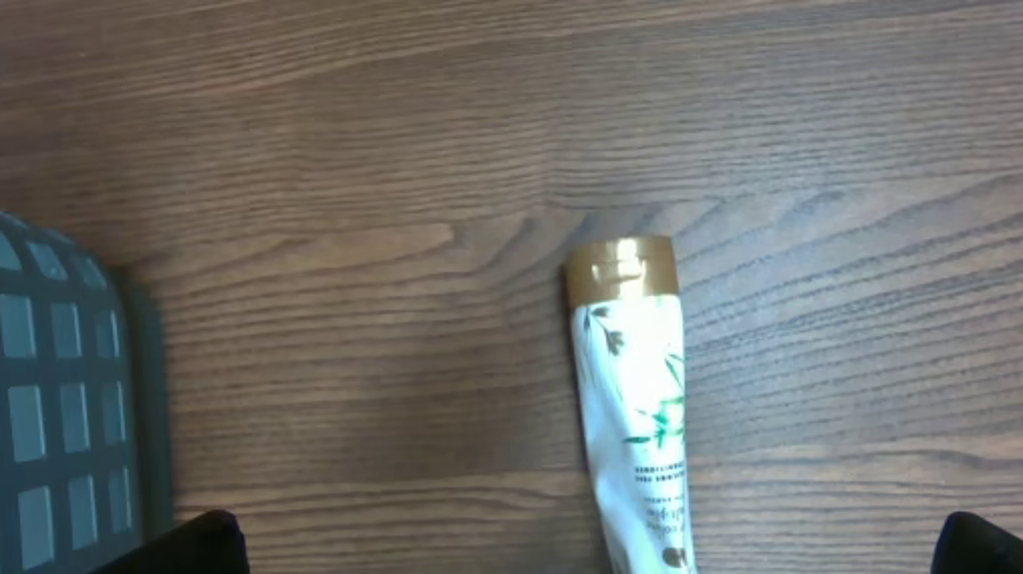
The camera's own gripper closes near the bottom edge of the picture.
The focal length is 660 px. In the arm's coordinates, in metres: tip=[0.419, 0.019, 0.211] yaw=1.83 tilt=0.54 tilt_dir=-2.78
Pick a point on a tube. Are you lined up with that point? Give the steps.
Tube: at (635, 460)
Spot straight below the gripper: (601, 436)
Error right in the picture ≈ 0.013 m
Error up in the picture ≈ -0.008 m
Picture right, in the arm's axes = (cos(yaw), sin(yaw)) = (cos(1.83), sin(1.83)) = (-0.256, 0.967)
Picture up, in the arm's axes = (-sin(yaw), cos(yaw)) = (-0.967, -0.256)
Move = error right * picture right + error up * picture up = 0.013 * (-0.256, 0.967) + (-0.008) * (-0.967, -0.256) = (0.004, 0.015) m
Goal = tip + move = (0.419, 0.019) + (0.004, 0.015) = (0.423, 0.034) m
Distance to move = sqrt(0.004^2 + 0.015^2) = 0.016 m
Lined up (within 0.02 m)? 0.016 < 0.02, so yes
